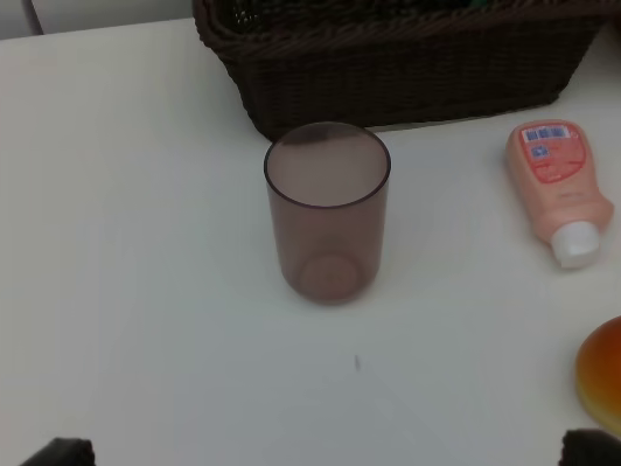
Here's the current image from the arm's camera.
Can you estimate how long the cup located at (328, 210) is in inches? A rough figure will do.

About 4 in.

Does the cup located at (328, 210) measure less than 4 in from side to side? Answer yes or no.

Yes.

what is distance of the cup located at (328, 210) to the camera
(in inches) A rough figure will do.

About 14 in.

